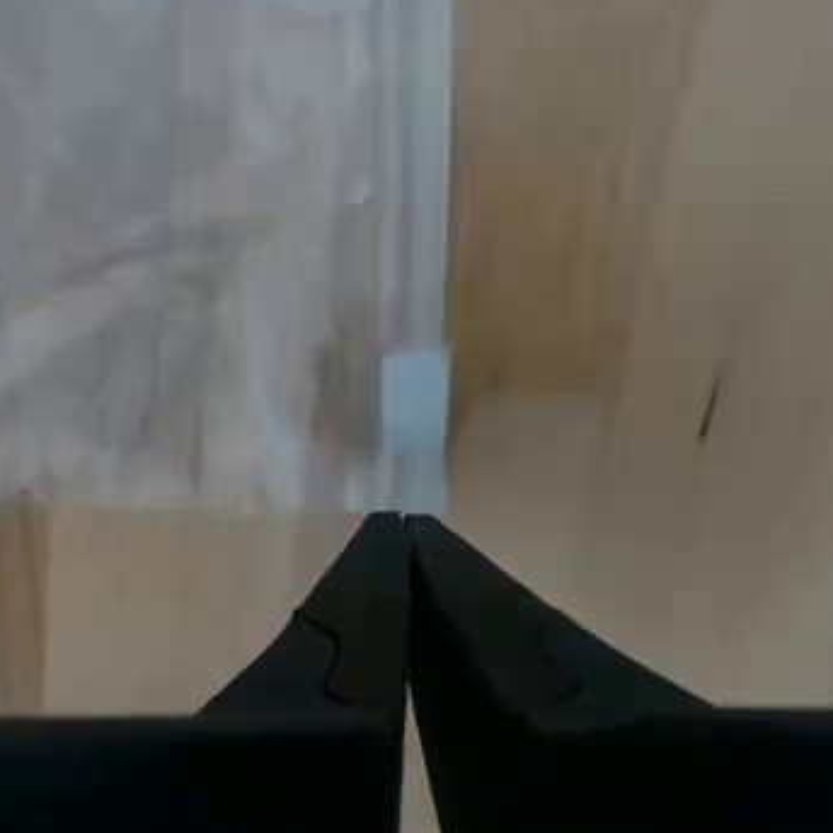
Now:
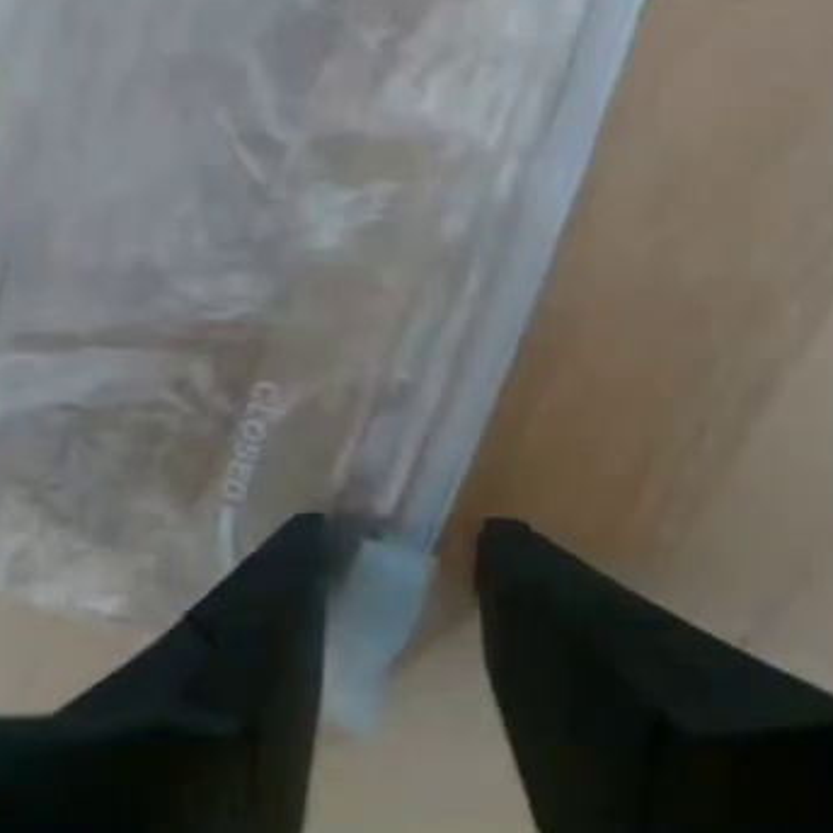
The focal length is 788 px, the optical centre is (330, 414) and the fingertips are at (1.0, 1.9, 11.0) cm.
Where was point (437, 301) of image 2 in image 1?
[368, 112]
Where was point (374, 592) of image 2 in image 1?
[405, 396]
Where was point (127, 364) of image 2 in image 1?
[132, 278]
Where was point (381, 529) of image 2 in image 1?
[391, 346]
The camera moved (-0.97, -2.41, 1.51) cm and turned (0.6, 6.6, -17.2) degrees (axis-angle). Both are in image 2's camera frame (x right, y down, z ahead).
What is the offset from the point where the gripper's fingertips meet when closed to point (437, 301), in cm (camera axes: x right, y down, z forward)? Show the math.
Match in image 1: (368, 112)
Lens distortion: small
With the camera's turn undone = (368, 112) rotated by (-0.6, -6.6, 17.2) degrees = (364, 134)
Disparity in y = 134 - 301 = -167 px
Pixels from centre = 134 - 414 = -280 px
Depth = (focal length * move down - pixels from centre * move ahead) / disparity = (788 * (-2.41) - (-280) * 1.51) / (-167) = (-1899.08 - (-422.8)) / (-167) = -1476.28 / (-167) = 8.8 cm
Right of the camera = (x - centre x) * depth / focal length = (437 - 330) * 8.8 / 788 = 1.2 cm
Down from the camera = (y - centre y) * depth / focal length = (301 - 414) * 8.8 / 788 = -1.3 cm
From the fingertips = (right, down, depth) - fingertips = (1.2, -1.3, 8.8) - (1.0, 1.9, 11.0) = (0.2, -3.2, -2.2) cm
If I closed now, would that point be between the fingertips? no
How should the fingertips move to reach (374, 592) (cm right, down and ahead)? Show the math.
Match in image 1: (405, 396)
Lens distortion: small
With the camera's turn undone = (405, 396) rotated by (-0.6, -6.6, 17.2) degrees = (316, 414)
Disparity in y = 414 - 592 = -178 px
Pixels from centre = 414 - 414 = 0 px
Depth = (focal length * move down - pixels from centre * move ahead) / disparity = (788 * (-2.41) - 0 * 1.51) / (-178) = (-1899.08 - 0) / (-178) = -1899.08 / (-178) = 10.7 cm
Right of the camera = (x - centre x) * depth / focal length = (374 - 330) * 10.7 / 788 = 0.6 cm
Down from the camera = (y - centre y) * depth / focal length = (592 - 414) * 10.7 / 788 = 2.4 cm
From the fingertips = (right, down, depth) - fingertips = (0.6, 2.4, 10.7) - (1.0, 1.9, 11.0) = (-0.4, 0.5, -0.3) cm
If I closed now, would that point be between the fingertips? yes
